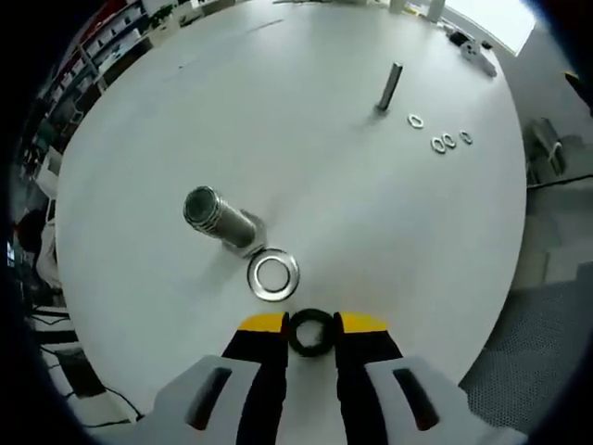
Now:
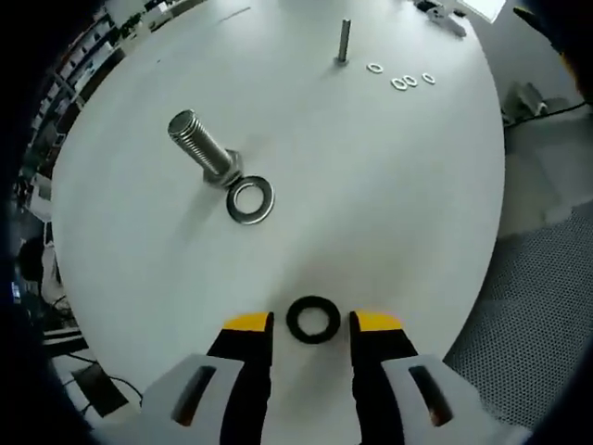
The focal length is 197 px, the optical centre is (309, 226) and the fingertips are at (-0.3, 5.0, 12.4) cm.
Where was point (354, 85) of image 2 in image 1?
[392, 141]
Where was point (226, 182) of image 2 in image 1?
[248, 253]
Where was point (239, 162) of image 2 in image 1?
[262, 232]
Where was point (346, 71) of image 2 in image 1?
[385, 123]
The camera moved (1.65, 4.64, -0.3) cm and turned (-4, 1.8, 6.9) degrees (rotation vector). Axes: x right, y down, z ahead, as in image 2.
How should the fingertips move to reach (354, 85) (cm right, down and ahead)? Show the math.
Same point in image 1: (392, 141)
Lens distortion: too large to triangulate
Estimated depth ≈ 15.6 cm
Right of the camera ≈ 4.5 cm
Down from the camera ≈ -14.0 cm
Offset = (right, down, depth) - fingertips = (4.5, -14.0, 15.6) - (-0.3, 5.0, 12.4) = (4.8, -19.0, 3.2) cm
If I closed now, would that point be between the fingertips? no
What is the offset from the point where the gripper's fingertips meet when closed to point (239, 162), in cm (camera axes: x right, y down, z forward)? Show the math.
Same point in image 1: (262, 232)
Lens distortion: too large to triangulate
Estimated depth ≈ 13.6 cm
Right of the camera ≈ -5.2 cm
Down from the camera ≈ -4.8 cm
Offset = (right, down, depth) - fingertips = (-5.2, -4.8, 13.6) - (-0.3, 5.0, 12.4) = (-4.9, -9.8, 1.2) cm
If I closed now, would that point be between the fingertips? no
